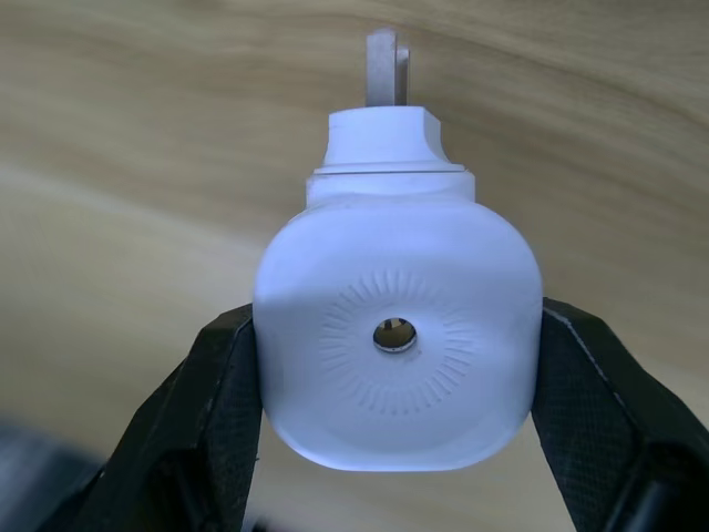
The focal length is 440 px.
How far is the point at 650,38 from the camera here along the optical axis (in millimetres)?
111

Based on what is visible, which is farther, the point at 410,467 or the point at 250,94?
the point at 250,94

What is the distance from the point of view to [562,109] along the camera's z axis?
0.119 metres

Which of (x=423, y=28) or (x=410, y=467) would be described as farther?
(x=423, y=28)

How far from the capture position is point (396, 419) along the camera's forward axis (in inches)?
3.37

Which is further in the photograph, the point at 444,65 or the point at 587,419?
the point at 444,65

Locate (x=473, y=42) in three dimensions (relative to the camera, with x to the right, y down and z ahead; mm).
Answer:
(33, -63, 118)

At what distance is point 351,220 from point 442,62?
6.9cm

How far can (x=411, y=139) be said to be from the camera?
8.2cm

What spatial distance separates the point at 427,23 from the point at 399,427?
4.19 inches

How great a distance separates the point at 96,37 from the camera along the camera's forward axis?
0.433 feet

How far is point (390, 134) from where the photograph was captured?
0.083 metres

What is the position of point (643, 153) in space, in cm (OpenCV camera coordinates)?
(8.0, -3.2, 11.8)

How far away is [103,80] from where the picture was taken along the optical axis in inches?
5.31

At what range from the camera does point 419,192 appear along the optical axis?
8.2 centimetres

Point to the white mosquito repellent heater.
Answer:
(397, 334)

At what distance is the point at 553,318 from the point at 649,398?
0.076 feet

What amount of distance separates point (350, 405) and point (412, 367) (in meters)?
0.014
